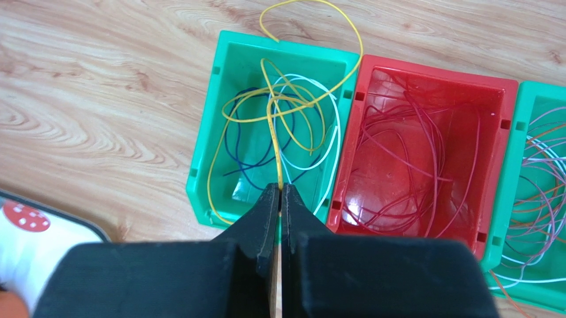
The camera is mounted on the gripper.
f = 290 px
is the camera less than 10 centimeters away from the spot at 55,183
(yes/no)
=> No
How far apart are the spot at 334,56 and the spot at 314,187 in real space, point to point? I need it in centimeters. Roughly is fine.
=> Around 14 centimeters
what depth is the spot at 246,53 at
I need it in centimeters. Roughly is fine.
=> Around 25 centimeters
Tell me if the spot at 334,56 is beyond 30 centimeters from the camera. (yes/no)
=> No
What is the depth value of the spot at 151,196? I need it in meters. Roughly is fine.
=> Around 0.33 meters
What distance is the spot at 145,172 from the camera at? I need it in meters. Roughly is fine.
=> Around 0.33 meters
